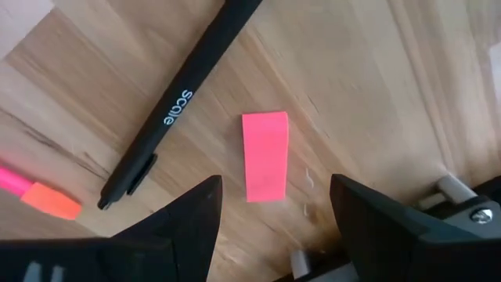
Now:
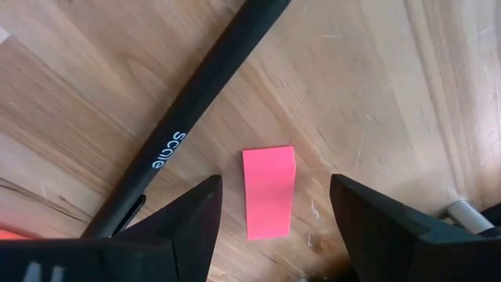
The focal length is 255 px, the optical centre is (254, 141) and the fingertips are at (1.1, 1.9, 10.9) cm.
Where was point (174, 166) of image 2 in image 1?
[182, 127]
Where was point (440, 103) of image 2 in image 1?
[420, 73]
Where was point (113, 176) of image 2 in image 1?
[129, 134]
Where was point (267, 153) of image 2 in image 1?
[263, 117]
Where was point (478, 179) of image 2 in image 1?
[466, 155]
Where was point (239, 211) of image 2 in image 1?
[240, 174]
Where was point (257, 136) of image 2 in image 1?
[255, 101]
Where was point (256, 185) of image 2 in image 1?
[254, 149]
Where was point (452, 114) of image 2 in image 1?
[433, 86]
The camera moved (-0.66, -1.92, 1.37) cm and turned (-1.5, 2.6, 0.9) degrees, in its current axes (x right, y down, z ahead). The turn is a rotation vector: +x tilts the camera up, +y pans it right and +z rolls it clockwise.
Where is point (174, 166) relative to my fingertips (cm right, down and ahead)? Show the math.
Match in image 1: (182, 127)
Lens distortion: small
Corrected for the turn = (182, 127) rotated by (1.5, -2.6, -0.9) degrees = (169, 121)
Parallax in y = 121 - 166 = -45 px
Pixels from centre = 121 - 141 = -20 px
Depth = (focal length * move down - pixels from centre * move ahead) / parallax = (255 * (-1.92) - (-20) * 1.37) / (-45) = (-489.6 - (-27.4)) / (-45) = -462.2 / (-45) = 10.3 cm
Right of the camera = (x - centre x) * depth / focal length = (174 - 254) * 10.3 / 255 = -3.2 cm
Down from the camera = (y - centre y) * depth / focal length = (166 - 141) * 10.3 / 255 = 1.0 cm
From the fingertips = (right, down, depth) - fingertips = (-3.2, 1.0, 10.3) - (1.1, 1.9, 10.9) = (-4.3, -0.9, -0.6) cm
Is that point where the fingertips would close? maybe
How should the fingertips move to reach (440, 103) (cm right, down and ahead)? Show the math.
Match in image 1: (420, 73)
Lens distortion: small
Corrected for the turn = (420, 73) rotated by (1.5, -2.6, -0.9) degrees = (404, 65)
Parallax in y = 65 - 103 = -38 px
Pixels from centre = 65 - 141 = -76 px
Depth = (focal length * move down - pixels from centre * move ahead) / parallax = (255 * (-1.92) - (-76) * 1.37) / (-38) = (-489.6 - (-104.12)) / (-38) = -385.48 / (-38) = 10.1 cm
Right of the camera = (x - centre x) * depth / focal length = (440 - 254) * 10.1 / 255 = 7.4 cm
Down from the camera = (y - centre y) * depth / focal length = (103 - 141) * 10.1 / 255 = -1.5 cm
From the fingertips = (right, down, depth) - fingertips = (7.4, -1.5, 10.1) - (1.1, 1.9, 10.9) = (6.3, -3.4, -0.8) cm
Is that point where the fingertips would close? no
